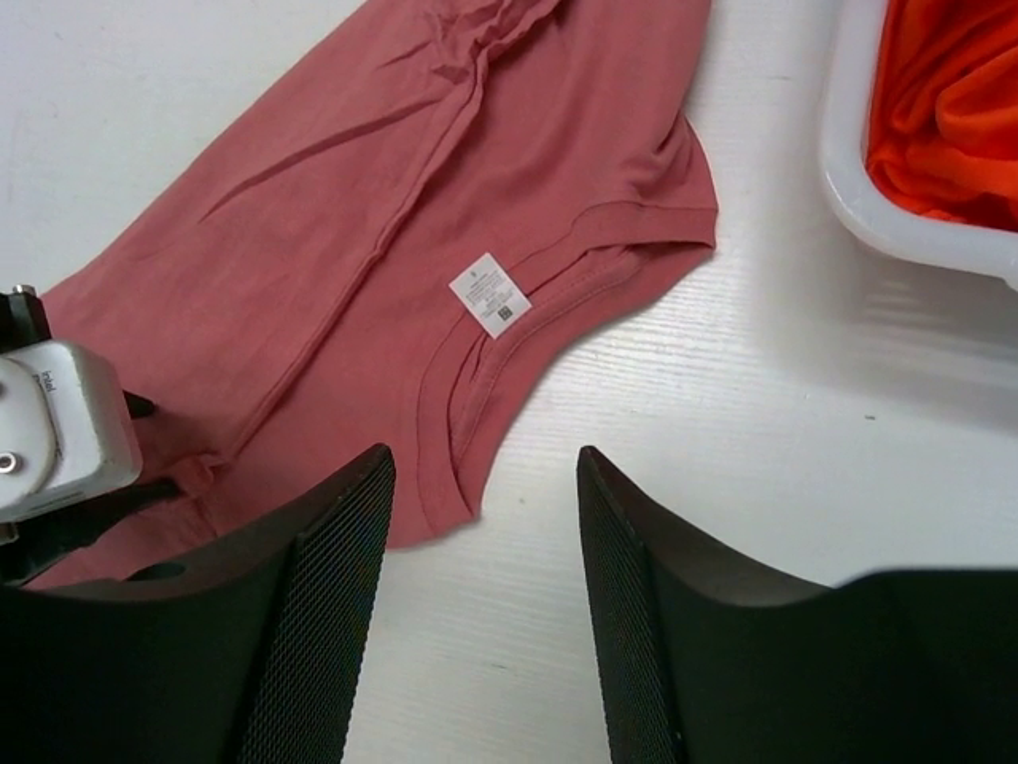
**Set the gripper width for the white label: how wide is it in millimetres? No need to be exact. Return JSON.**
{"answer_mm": 26}

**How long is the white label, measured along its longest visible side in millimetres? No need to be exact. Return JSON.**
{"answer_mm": 37}

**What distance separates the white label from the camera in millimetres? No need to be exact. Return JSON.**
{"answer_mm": 312}

